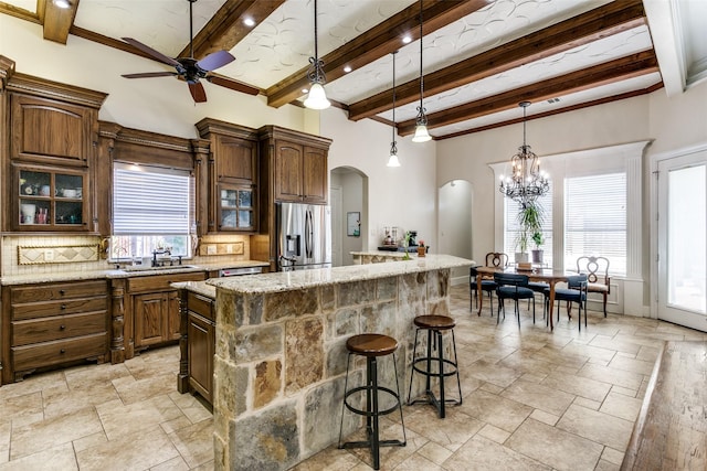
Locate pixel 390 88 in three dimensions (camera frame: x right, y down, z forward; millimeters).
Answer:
(578, -2295, 5570)

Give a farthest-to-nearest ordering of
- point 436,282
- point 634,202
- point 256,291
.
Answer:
point 634,202 > point 436,282 > point 256,291

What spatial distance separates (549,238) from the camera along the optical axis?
6484mm

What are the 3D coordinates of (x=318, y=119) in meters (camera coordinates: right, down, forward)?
(-0.58, -1.92, 5.89)

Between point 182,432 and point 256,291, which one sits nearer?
point 256,291

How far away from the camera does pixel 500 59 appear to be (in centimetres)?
434

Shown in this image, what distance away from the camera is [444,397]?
8.90 ft

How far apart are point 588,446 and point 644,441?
125 cm

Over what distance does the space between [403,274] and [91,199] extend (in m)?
3.31

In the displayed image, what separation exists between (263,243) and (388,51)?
292cm

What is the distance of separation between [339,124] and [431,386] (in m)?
4.66

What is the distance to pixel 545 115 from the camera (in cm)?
647

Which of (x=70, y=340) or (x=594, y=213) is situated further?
(x=594, y=213)

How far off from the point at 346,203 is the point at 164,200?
14.8 ft

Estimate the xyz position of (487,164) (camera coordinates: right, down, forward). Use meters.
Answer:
(2.76, -1.45, 7.33)

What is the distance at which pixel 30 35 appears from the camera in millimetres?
3533

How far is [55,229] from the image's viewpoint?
347 centimetres

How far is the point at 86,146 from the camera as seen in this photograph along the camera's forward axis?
3.56m

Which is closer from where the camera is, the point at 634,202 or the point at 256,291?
the point at 256,291

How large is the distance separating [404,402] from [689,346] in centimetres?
184

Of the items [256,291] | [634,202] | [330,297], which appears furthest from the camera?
[634,202]

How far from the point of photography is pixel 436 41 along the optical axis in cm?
413

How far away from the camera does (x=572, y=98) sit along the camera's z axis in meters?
5.88
